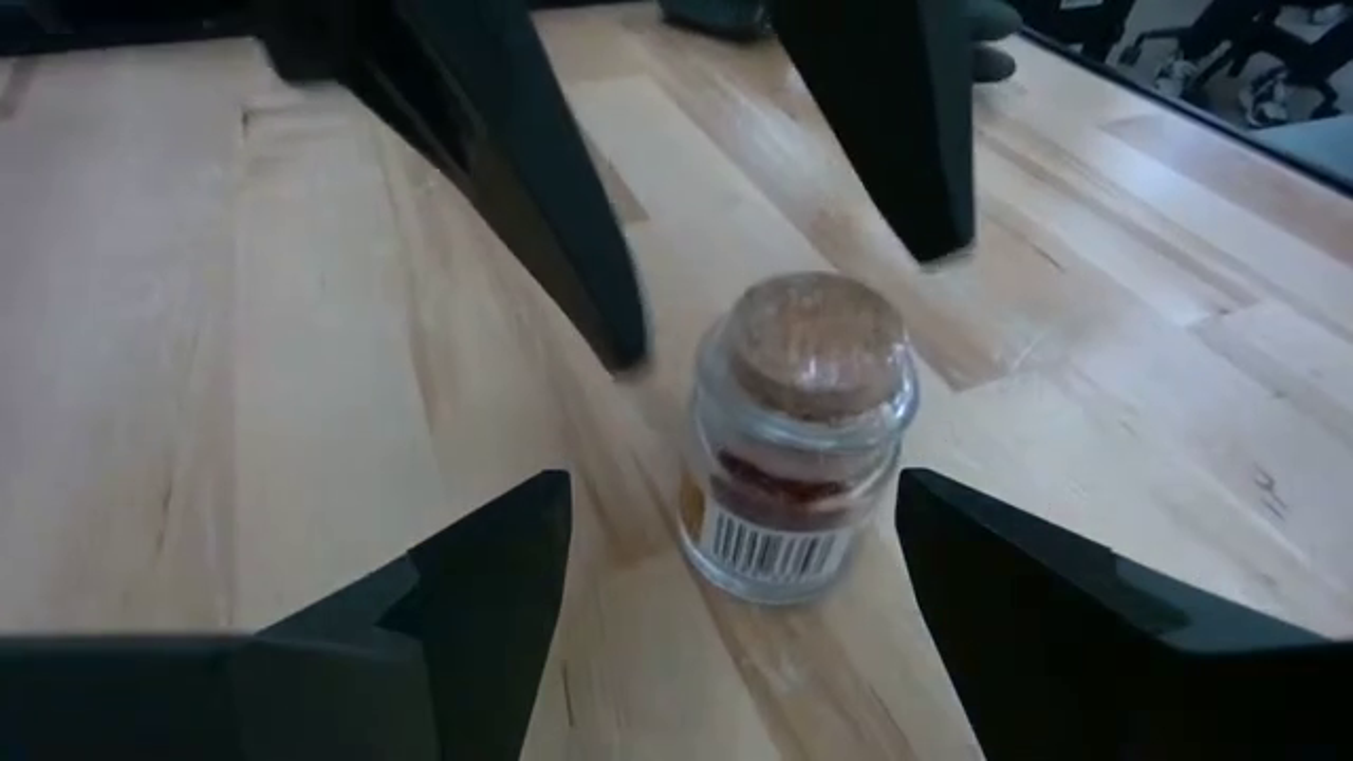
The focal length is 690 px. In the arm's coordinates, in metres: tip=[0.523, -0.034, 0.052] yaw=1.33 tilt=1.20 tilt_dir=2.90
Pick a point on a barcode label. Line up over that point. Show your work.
Barcode label: at (772, 557)
Where the gripper would land: (734, 639)
Offset right in the image ~ 0.007 m
Offset up in the image ~ 0.005 m
Image right, in the arm's axes = (cos(yaw), sin(yaw)) = (cos(1.33), sin(1.33)) = (0.238, 0.971)
Image up, in the arm's axes = (-sin(yaw), cos(yaw)) = (-0.971, 0.238)
Move = offset right * image right + offset up * image up = 0.007 * (0.238, 0.971) + 0.005 * (-0.971, 0.238) = (-0.003, 0.008) m
Target = tip + move = (0.523, -0.034) + (-0.003, 0.008) = (0.520, -0.026) m
Length of the move = sqrt((-0.003)**2 + 0.008**2) = 0.009 m
Lined up before the move (within 0.02 m)? 0.009 < 0.02, so yes
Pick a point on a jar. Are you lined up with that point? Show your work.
Jar: at (806, 373)
Where the gripper would land: (734, 639)
Offset right in the image ~ 0.010 m
Offset up in the image ~ 0.012 m
Image right, in the arm's axes = (cos(yaw), sin(yaw)) = (cos(1.33), sin(1.33)) = (0.238, 0.971)
Image up, in the arm's axes = (-sin(yaw), cos(yaw)) = (-0.971, 0.238)
Move = offset right * image right + offset up * image up = 0.010 * (0.238, 0.971) + 0.012 * (-0.971, 0.238) = (-0.009, 0.013) m
Target = tip + move = (0.523, -0.034) + (-0.009, 0.013) = (0.514, -0.021) m
Length of the move = sqrt((-0.009)**2 + 0.013**2) = 0.016 m
Lined up (within 0.02 m)? 0.016 < 0.02, so yes
